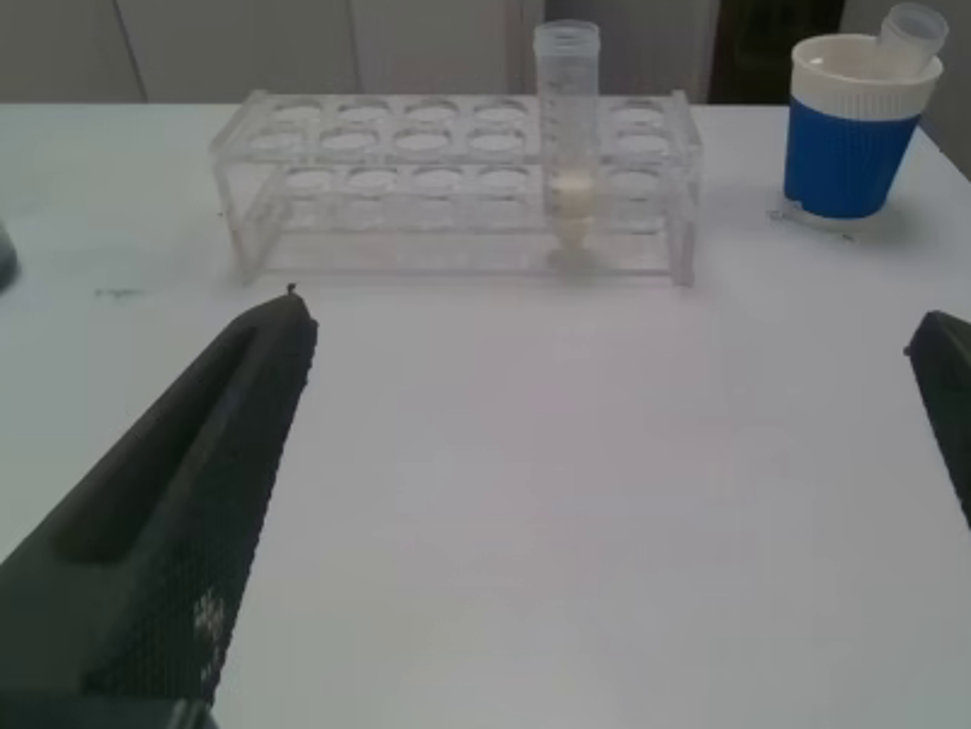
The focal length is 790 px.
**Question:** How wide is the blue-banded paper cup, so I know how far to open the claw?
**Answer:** 6.3 cm

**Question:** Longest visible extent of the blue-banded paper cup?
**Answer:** 10.4 cm

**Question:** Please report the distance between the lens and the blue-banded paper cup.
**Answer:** 40.7 cm

